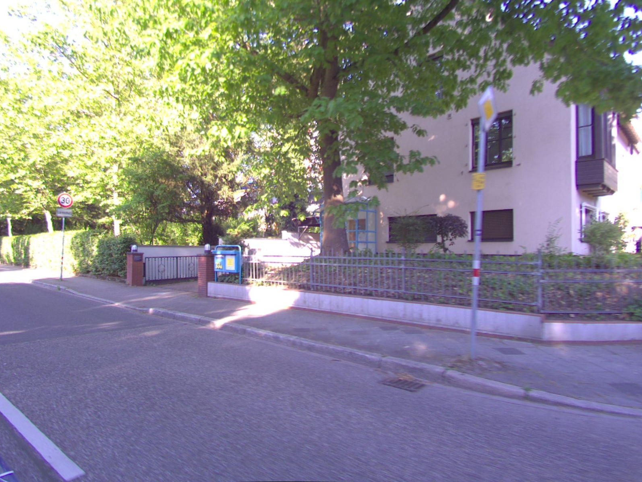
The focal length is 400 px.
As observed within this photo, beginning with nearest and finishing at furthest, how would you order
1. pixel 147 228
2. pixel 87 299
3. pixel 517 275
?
1. pixel 517 275
2. pixel 87 299
3. pixel 147 228

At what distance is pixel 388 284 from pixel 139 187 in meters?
11.0

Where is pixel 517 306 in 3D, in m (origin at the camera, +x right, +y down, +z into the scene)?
(2.99, 0.98, 6.39)

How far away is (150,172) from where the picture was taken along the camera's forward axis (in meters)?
15.3

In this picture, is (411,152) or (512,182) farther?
(512,182)

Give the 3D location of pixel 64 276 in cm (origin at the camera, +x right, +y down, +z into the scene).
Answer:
(-1146, 155, 1705)

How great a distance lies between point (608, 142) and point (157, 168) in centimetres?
1557

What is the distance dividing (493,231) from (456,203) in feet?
5.23

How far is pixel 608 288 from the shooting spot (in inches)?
278

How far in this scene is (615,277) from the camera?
7583 millimetres

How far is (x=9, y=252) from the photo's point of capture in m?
25.6

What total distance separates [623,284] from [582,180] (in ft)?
21.2

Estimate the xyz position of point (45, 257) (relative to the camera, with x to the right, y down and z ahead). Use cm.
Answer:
(-1470, 87, 2029)

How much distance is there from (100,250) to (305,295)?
1106 cm

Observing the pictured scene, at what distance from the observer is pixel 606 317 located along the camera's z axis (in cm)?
606

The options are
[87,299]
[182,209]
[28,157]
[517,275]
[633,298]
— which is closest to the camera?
[633,298]

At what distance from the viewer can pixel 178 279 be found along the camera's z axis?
15.5 m

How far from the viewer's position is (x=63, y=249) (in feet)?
60.3

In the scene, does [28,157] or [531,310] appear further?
[28,157]

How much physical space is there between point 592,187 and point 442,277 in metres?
8.42

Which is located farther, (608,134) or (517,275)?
(608,134)

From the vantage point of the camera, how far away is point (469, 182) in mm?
14643

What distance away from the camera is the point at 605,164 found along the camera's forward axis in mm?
12488
